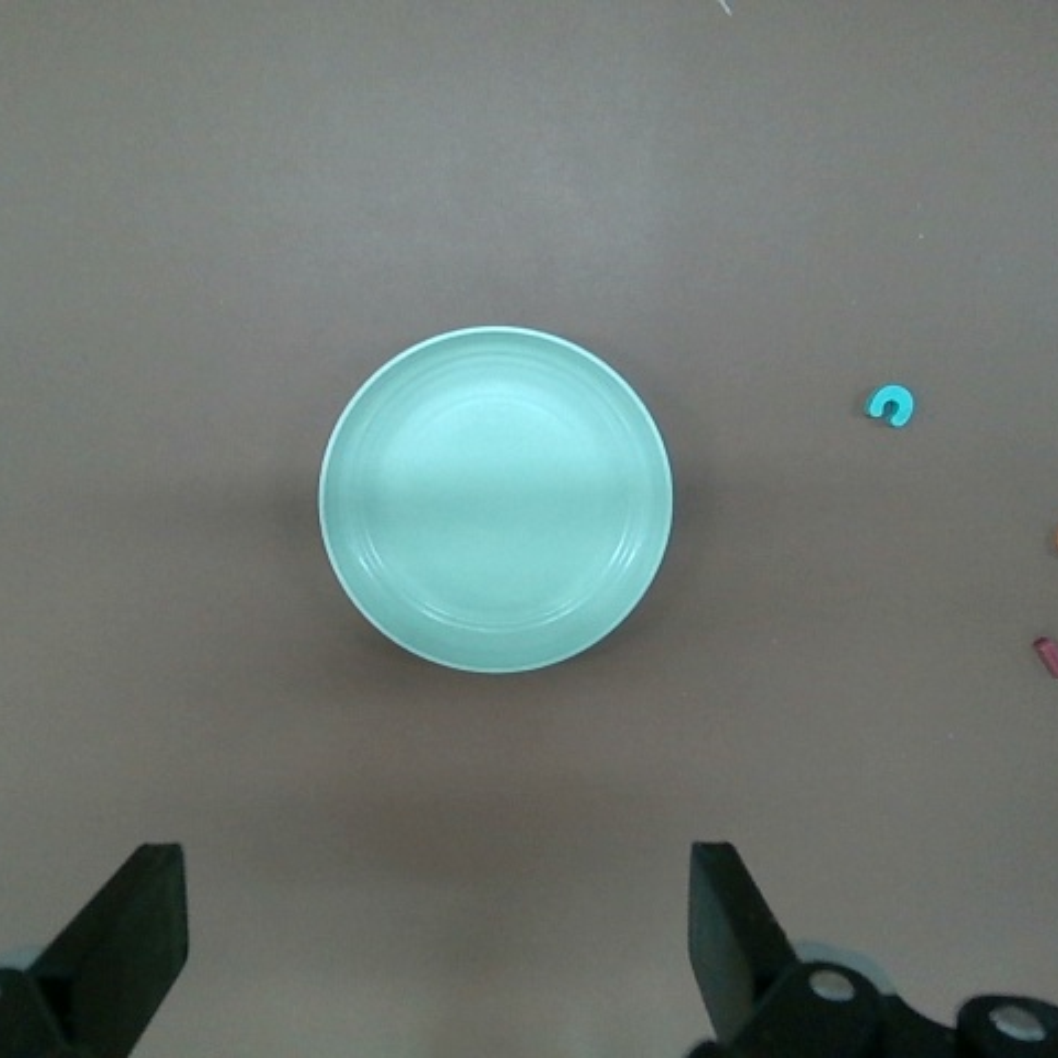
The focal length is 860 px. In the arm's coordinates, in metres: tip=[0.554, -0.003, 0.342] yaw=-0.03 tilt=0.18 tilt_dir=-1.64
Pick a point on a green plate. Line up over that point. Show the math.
Green plate: at (499, 486)
Going straight down, the gripper lands at: (479, 486)
Gap right in the picture ~ 0.011 m
Gap up in the picture ~ 0.000 m
Picture right, in the arm's axes = (cos(yaw), sin(yaw)) = (cos(-0.03), sin(-0.03)) = (1.000, -0.030)
Picture up, in the arm's axes = (-sin(yaw), cos(yaw)) = (0.030, 1.000)
Move = gap right * picture right + gap up * picture up = 0.011 * (1.000, -0.030) + 0.000 * (0.030, 1.000) = (0.011, 0.000) m
Target = tip + move = (0.554, -0.003) + (0.011, 0.000) = (0.565, -0.003) m
Length of the move = sqrt(0.011**2 + 0.000**2) = 0.011 m
Lined up already (within 0.02 m)? 0.011 < 0.02, so yes
